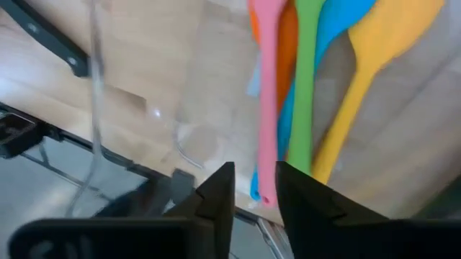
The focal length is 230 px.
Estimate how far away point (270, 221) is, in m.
0.245
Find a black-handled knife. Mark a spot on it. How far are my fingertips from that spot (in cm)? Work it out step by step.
Where the fingertips would meet: pixel (254, 170), depth ≈ 10.9 cm
Black-handled knife: pixel (34, 24), depth ≈ 19.7 cm
Forward = object depth − fingertip depth = 19.7 − 10.9 = 8.8 cm
Right of the fingertips ≈ -17.9 cm
Down from the fingertips ≈ -11.0 cm
Straight-line distance = √(forward² + right² + down²) = √(8.8² + (-17.9)² + (-11.0)²) = 22.8 cm
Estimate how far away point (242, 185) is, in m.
0.239
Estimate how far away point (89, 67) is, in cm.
21.6
